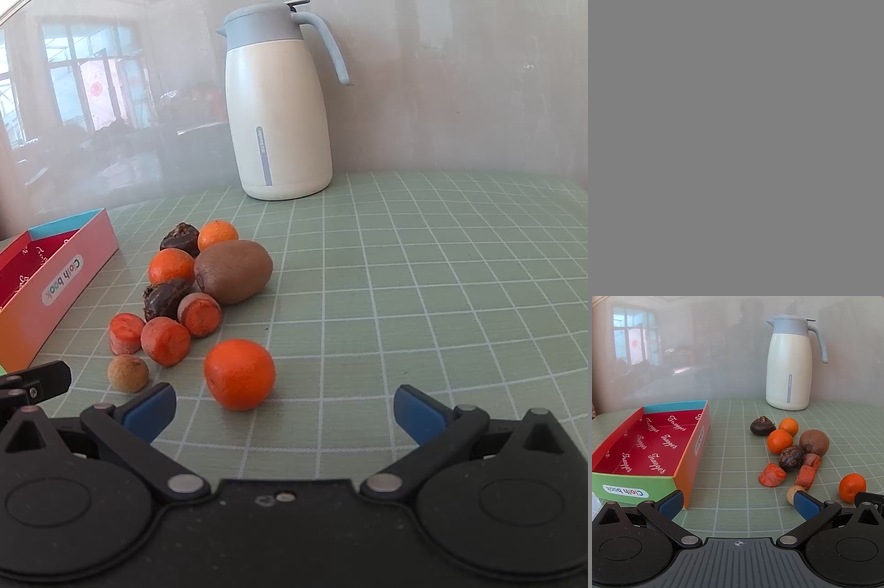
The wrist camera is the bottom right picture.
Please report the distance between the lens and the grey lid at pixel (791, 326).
32.7 cm

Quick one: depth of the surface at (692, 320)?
41.1 cm

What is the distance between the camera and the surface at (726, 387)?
52.8 cm

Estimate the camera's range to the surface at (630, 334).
41.2 cm

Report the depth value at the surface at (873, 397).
50.2 cm

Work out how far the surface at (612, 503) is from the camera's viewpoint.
7.3 cm

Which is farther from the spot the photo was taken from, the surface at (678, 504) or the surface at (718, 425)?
the surface at (718, 425)

